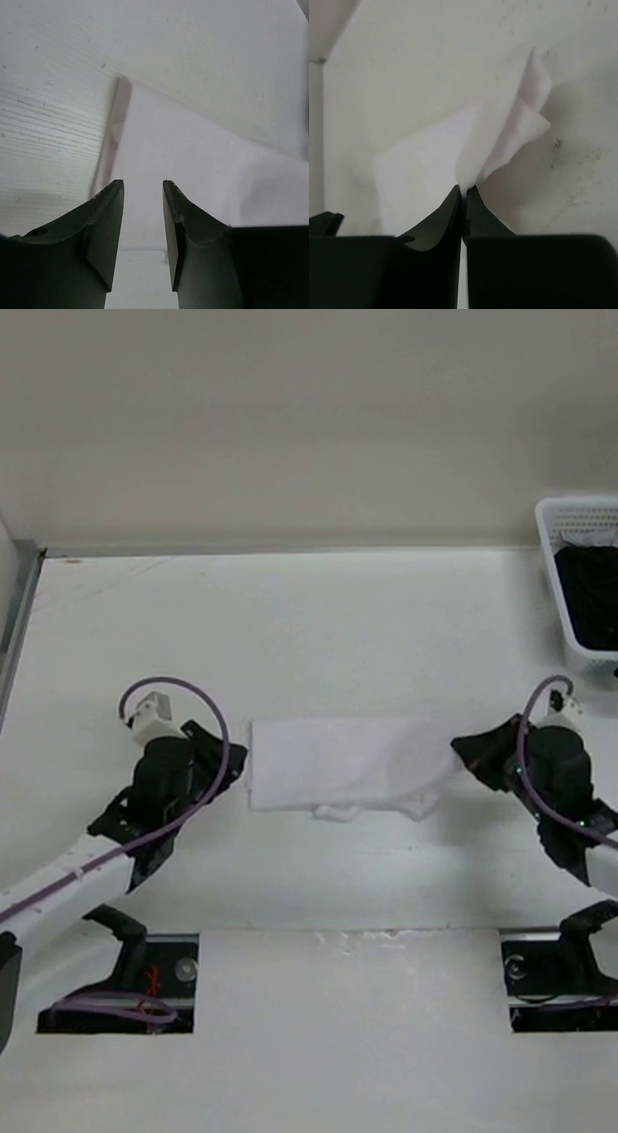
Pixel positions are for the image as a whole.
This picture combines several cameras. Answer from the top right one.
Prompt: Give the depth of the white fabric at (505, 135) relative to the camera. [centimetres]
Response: 20.9 centimetres

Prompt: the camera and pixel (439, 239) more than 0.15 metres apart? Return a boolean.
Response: false

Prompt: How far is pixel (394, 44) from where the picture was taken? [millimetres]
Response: 428 millimetres

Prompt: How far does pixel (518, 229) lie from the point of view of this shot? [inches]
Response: 8.9 inches

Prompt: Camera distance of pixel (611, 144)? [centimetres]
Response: 17.1 centimetres

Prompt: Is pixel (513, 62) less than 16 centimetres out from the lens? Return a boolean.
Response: false

